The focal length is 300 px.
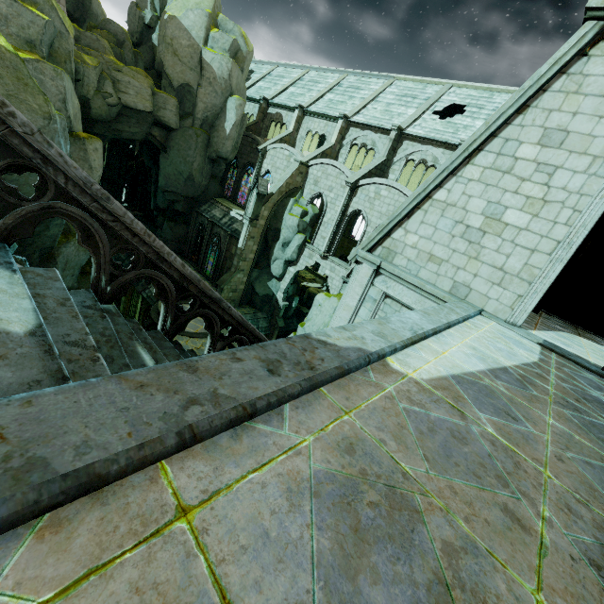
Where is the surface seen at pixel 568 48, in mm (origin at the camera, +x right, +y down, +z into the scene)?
(5273, -5011, 5973)

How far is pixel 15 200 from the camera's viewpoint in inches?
102

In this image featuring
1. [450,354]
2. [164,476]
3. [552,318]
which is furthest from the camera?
[552,318]

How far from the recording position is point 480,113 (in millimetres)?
23984

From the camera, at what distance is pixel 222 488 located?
4.37 ft

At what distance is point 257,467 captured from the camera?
1.48 metres

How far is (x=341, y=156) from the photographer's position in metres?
29.4

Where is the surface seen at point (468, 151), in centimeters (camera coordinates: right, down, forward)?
(398, -359, 721)

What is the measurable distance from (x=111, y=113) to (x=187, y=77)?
755 centimetres

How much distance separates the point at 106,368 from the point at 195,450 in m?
1.11

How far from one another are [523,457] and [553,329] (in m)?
8.88

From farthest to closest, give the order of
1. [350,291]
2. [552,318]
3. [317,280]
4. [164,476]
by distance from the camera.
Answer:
1. [317,280]
2. [552,318]
3. [350,291]
4. [164,476]

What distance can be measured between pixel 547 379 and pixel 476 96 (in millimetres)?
29764

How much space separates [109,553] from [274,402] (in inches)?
39.1

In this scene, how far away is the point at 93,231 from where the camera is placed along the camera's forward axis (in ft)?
10.1

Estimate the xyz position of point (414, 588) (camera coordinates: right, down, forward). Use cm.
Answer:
(47, 119, 125)

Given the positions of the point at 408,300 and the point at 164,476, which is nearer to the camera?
the point at 164,476

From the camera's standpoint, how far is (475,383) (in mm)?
3367

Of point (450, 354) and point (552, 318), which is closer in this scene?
point (450, 354)

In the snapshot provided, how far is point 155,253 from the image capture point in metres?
3.62

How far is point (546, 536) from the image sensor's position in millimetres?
1760

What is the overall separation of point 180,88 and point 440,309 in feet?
104

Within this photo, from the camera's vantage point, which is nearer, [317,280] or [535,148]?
[535,148]
